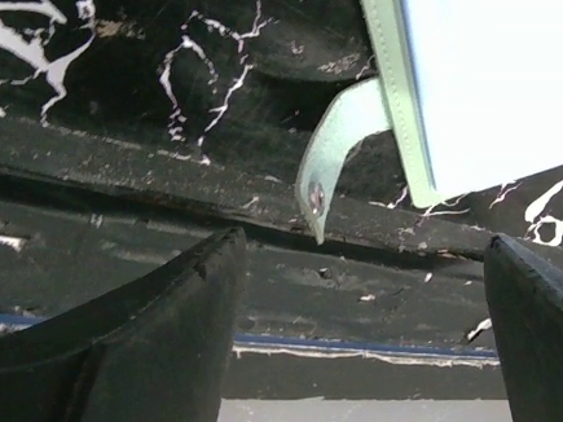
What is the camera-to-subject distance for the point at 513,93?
166 millimetres

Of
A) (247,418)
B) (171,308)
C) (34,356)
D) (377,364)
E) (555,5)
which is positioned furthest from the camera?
(247,418)

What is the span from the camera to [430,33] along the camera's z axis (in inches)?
5.81

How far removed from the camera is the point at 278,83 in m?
0.164

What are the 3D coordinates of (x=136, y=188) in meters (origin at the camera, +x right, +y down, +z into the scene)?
(-0.046, -0.008, 0.193)

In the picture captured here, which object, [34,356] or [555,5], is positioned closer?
[34,356]

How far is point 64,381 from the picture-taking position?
0.227 feet

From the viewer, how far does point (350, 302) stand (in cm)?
26.7

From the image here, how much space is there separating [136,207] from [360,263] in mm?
98

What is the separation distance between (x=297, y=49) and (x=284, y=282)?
0.385 ft

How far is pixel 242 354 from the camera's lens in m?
0.277

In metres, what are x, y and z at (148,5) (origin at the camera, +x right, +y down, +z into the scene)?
(-0.032, -0.051, 0.141)

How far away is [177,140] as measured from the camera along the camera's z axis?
0.175 meters

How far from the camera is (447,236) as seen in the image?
238 millimetres

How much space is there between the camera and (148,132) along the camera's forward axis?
0.563ft

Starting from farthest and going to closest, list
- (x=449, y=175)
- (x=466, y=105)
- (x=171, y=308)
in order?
(x=449, y=175), (x=466, y=105), (x=171, y=308)

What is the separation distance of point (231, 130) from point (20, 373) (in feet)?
0.396

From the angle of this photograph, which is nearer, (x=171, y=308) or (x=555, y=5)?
(x=171, y=308)

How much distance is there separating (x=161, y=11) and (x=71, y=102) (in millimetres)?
38

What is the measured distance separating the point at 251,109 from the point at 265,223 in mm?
57

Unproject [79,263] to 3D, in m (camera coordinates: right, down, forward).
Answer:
(-0.071, 0.018, 0.215)
